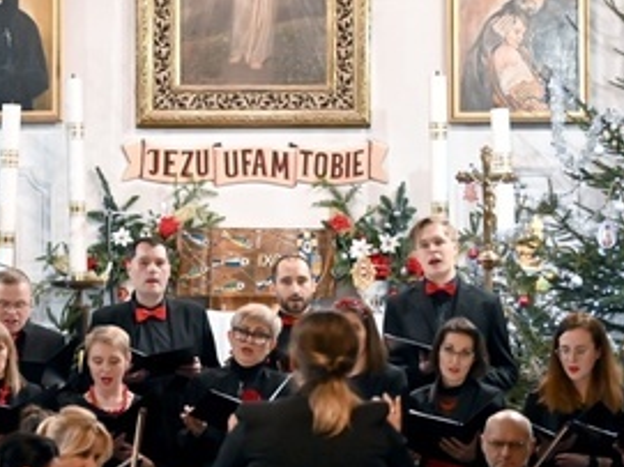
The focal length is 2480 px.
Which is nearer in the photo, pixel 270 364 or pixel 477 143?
pixel 270 364

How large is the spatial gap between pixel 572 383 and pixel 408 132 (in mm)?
6304

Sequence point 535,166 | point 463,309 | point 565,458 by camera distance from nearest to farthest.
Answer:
point 565,458
point 463,309
point 535,166

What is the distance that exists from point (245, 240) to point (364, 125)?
105cm

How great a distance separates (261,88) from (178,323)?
17.1 feet

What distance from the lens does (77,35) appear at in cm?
1515

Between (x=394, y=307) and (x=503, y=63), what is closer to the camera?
(x=394, y=307)

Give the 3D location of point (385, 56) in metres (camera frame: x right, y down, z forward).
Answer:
(0.45, -1.08, 15.18)

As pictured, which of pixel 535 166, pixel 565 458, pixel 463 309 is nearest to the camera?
pixel 565 458

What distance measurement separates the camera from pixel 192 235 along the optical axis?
47.0 feet

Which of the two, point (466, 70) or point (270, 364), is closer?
point (270, 364)

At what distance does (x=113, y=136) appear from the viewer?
15.1 metres

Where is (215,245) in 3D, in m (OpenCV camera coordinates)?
(-0.57, 0.07, 14.59)

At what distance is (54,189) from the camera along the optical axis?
14.9 meters

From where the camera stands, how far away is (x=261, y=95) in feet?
49.4

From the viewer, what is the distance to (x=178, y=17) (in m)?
15.1

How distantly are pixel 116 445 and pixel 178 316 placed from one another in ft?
5.50

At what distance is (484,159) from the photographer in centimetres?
1355

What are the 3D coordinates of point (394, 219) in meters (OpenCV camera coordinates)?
(0.48, -0.08, 14.43)

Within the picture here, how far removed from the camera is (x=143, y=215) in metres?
14.6

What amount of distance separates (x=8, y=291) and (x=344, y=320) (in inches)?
128

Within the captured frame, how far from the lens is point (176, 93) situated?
15.1m

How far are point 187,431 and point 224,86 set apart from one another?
21.5ft
